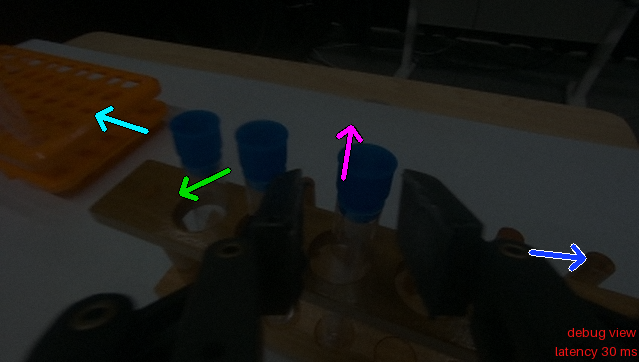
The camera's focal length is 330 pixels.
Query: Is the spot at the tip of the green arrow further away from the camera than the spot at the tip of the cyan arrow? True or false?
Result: False
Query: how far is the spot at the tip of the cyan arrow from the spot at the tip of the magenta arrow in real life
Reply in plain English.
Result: Close to 0.213 metres.
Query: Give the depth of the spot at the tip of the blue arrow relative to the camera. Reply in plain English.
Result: It's 0.124 metres away.
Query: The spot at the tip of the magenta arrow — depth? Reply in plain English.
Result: Roughly 0.311 metres from the viewpoint.
